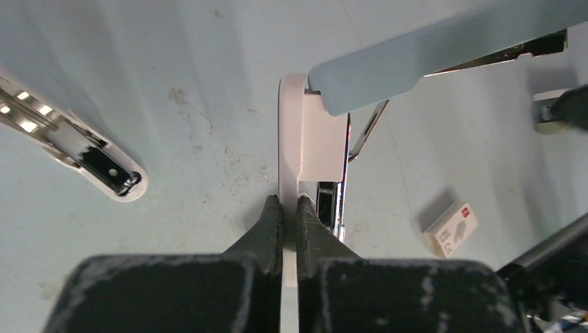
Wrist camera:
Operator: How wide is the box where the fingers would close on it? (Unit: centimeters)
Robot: 3.3
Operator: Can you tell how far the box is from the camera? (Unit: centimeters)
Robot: 29.2
